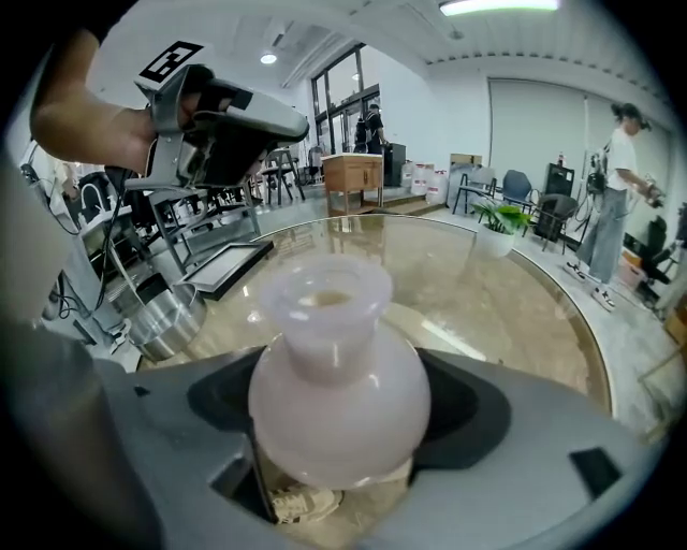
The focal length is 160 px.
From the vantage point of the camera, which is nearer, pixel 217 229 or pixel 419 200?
pixel 217 229

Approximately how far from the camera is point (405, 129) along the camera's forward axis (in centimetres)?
274.6

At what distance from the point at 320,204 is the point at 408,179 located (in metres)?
2.022

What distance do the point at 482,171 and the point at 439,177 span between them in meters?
0.674

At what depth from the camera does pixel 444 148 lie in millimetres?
2404

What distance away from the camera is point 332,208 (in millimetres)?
1901

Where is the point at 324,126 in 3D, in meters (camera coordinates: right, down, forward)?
(-0.727, -5.305, 4.710)

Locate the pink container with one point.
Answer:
(338, 376)

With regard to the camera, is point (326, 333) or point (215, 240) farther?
point (215, 240)

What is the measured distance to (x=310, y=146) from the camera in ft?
17.916

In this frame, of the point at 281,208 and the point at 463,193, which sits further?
the point at 463,193

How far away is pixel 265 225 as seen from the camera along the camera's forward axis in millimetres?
1562

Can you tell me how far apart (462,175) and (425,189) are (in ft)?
2.104

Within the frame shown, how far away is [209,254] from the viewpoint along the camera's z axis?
3.664 ft

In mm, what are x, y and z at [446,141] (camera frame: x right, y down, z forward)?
(1966, -2522, 2315)

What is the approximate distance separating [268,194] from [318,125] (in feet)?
17.075

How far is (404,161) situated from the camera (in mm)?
2773

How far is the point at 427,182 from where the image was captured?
7.519 feet
